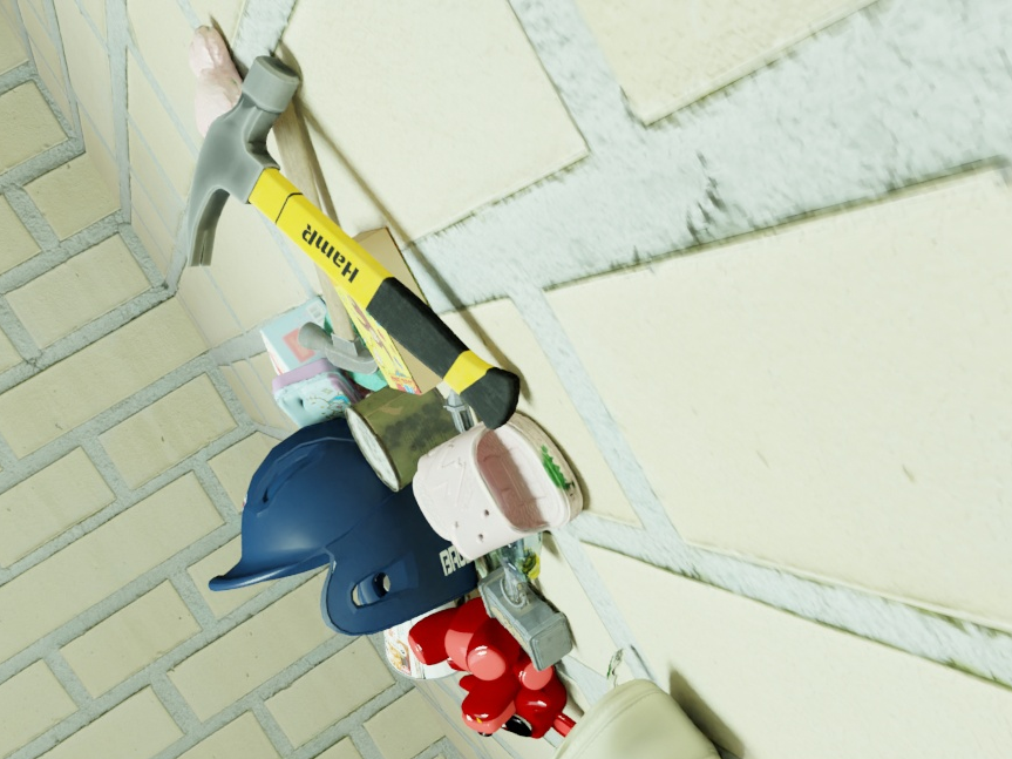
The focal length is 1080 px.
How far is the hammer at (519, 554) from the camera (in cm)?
96.6
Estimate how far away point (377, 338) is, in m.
0.848
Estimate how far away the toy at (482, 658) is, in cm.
119.0
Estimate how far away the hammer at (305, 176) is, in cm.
94.2
